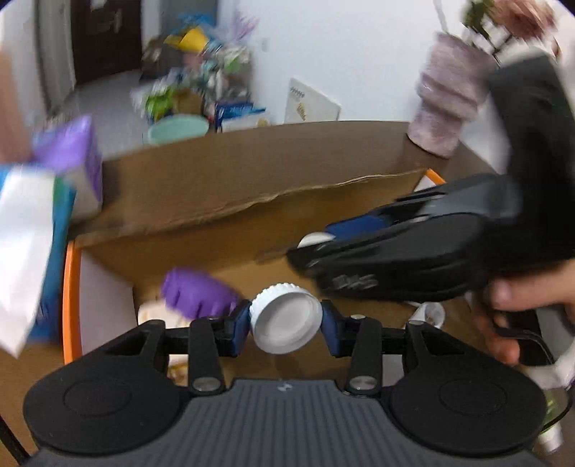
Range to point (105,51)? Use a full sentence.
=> Relative to the camera, point (105,51) sits at a depth of 2542 mm.
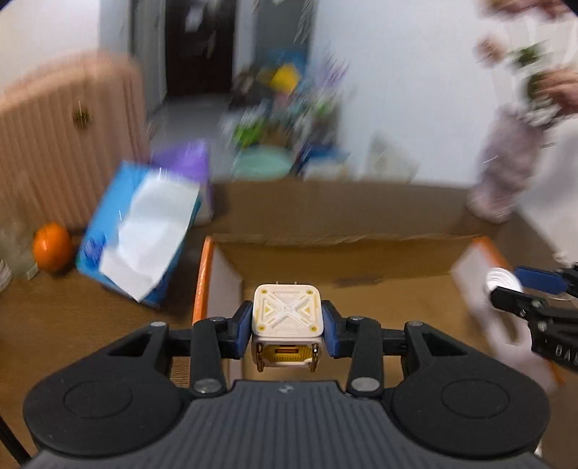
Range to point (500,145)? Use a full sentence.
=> Relative to the camera, point (500,145) sits at a depth of 380 mm.
